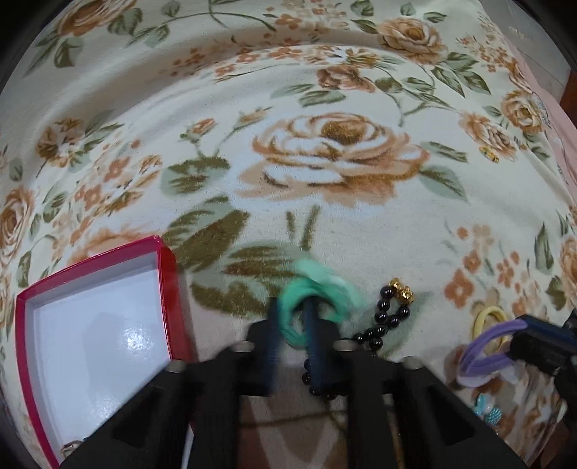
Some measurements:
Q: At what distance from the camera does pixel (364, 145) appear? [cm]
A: The distance between the lens and pixel (364, 145) is 16.8 cm.
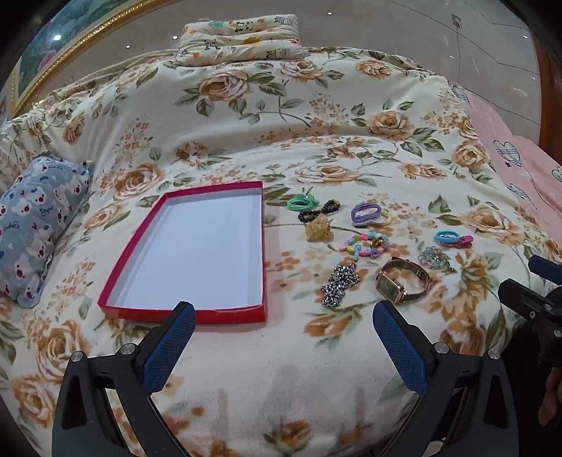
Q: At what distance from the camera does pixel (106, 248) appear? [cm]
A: The distance between the lens and pixel (106, 248) is 34.2 cm.
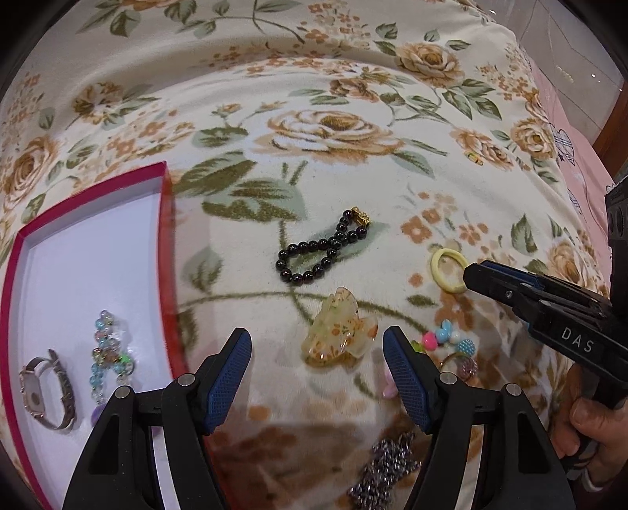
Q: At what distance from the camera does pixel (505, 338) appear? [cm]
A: The distance between the lens and pixel (505, 338) is 14.3 cm.
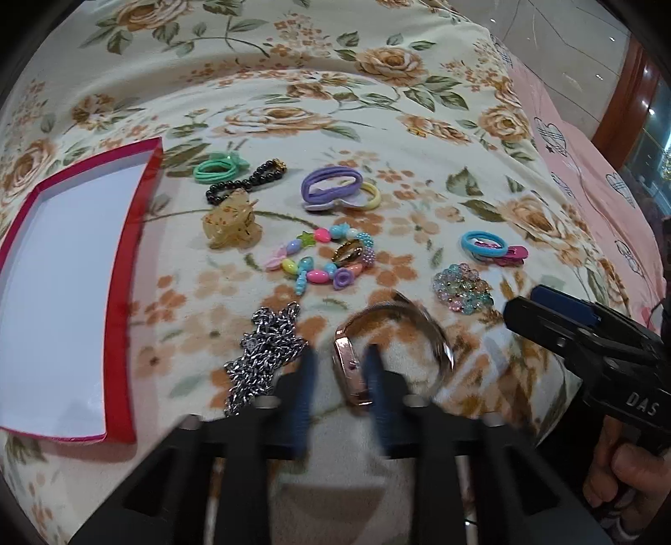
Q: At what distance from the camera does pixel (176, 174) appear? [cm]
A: The distance between the lens and pixel (176, 174) is 20.9 cm.
